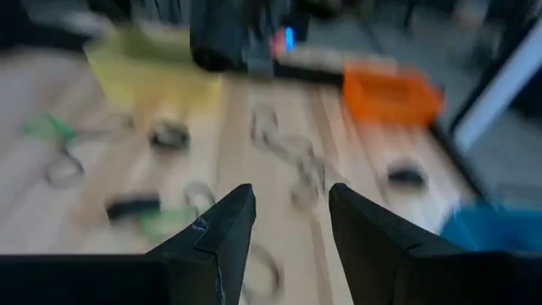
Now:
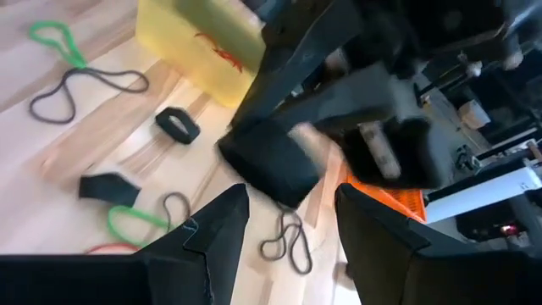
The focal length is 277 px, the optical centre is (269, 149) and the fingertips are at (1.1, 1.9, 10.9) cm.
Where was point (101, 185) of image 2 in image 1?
[124, 208]
